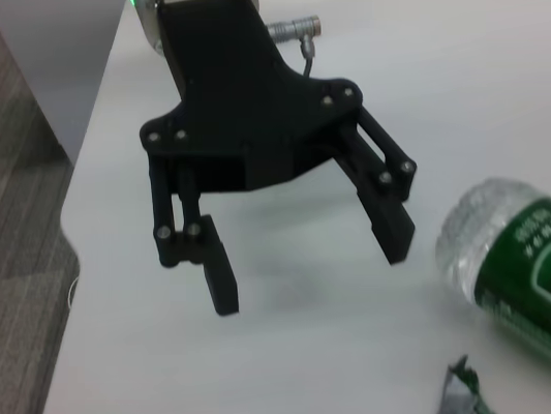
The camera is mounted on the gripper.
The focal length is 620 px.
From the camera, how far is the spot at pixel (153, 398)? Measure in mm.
About 306 mm.
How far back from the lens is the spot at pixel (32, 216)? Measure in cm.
Its depth is about 165 cm.
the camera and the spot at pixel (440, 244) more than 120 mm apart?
Yes.
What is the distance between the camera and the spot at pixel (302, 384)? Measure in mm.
Maybe 296 mm.
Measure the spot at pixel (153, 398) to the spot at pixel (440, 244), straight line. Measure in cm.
Estimated: 16 cm.
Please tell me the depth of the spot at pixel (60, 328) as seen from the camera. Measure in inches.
Its depth is about 53 in.
